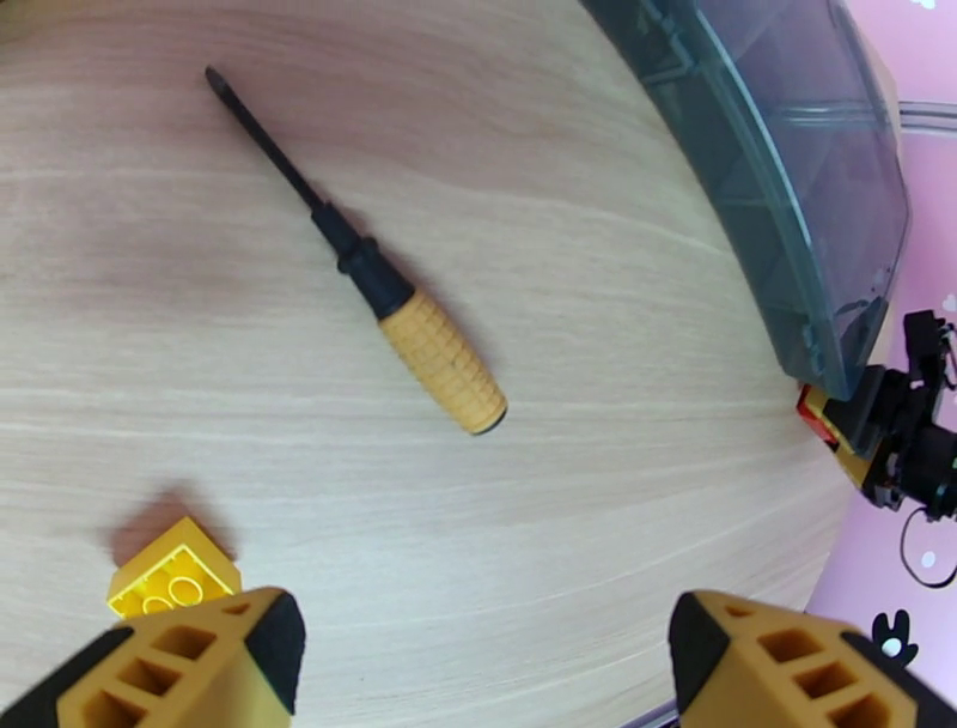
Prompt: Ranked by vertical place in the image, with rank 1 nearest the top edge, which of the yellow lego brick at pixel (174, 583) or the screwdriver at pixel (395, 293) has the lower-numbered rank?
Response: The screwdriver.

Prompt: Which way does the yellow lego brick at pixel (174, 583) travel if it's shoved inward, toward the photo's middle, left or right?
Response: Right.

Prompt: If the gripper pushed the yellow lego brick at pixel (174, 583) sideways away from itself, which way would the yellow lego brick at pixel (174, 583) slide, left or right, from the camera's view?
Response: Left.

